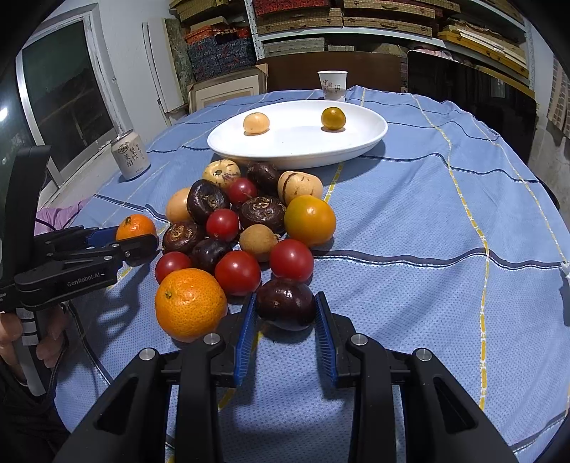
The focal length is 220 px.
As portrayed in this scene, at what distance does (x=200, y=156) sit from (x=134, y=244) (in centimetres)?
23.3

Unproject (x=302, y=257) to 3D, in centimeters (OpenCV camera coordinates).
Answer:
(1.0, 0.9, 13.5)

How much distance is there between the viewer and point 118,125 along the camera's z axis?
954mm

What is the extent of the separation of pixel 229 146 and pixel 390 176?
22.5 cm

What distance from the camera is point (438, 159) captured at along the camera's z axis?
21.1cm

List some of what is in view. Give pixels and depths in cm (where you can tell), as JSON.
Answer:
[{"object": "dark purple fruit", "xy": [285, 302], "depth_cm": 10.4}, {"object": "small yellow-green fruit", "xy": [332, 119], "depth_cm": 28.1}, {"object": "white oval plate", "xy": [249, 153]}, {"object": "pale tan fruit", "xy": [255, 123], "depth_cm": 30.9}]

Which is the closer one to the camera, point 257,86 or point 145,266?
point 145,266

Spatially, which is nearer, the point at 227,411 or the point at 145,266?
the point at 227,411

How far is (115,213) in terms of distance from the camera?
265 mm

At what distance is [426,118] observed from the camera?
35.5cm

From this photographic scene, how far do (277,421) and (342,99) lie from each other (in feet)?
1.954

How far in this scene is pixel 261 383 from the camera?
0.104m

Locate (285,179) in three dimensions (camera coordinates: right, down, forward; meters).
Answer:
(-0.001, -0.052, 0.174)

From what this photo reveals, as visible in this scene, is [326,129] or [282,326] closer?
[282,326]

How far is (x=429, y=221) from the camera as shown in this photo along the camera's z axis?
0.547 ft

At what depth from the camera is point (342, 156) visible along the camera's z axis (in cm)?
20.6

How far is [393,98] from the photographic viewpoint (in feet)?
1.518

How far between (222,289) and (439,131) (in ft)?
1.305
